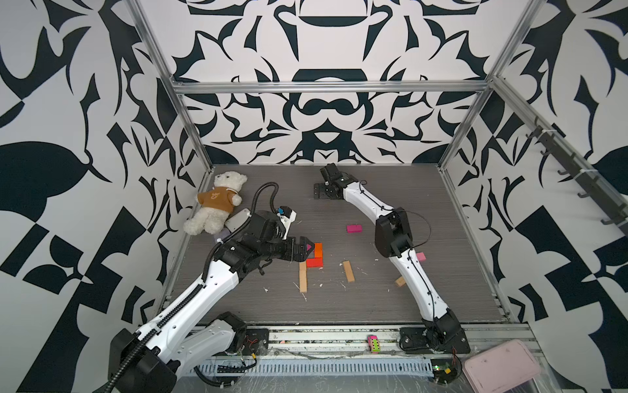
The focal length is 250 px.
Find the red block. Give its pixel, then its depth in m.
(316, 262), 0.913 m
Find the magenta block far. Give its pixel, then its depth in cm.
(351, 228), 100.0 cm
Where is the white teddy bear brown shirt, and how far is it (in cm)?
(217, 203), 99.6 cm
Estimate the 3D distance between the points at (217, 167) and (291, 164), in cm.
36.9
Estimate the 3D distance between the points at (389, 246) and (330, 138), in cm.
63.6
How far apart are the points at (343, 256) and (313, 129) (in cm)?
57.2
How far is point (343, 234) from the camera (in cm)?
99.8
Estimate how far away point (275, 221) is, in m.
0.60
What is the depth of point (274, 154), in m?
1.23
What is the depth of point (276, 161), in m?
1.27
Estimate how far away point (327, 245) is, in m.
0.96
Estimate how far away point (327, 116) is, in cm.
107.4
